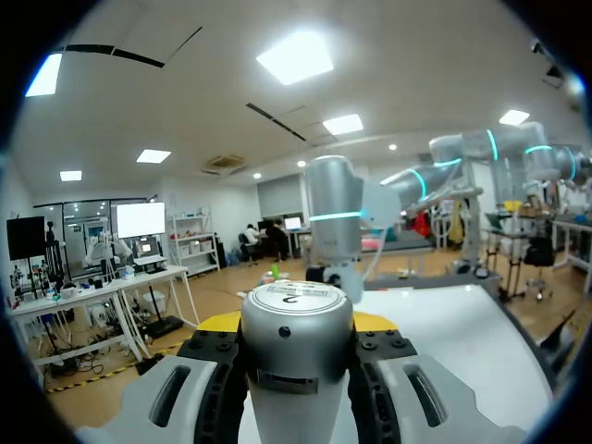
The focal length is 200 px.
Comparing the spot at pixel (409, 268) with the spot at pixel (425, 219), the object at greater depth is the spot at pixel (425, 219).
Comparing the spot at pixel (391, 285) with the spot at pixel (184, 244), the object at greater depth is the spot at pixel (184, 244).
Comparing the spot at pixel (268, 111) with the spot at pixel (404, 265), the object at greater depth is the spot at pixel (404, 265).
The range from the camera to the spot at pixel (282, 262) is 16.5 feet.
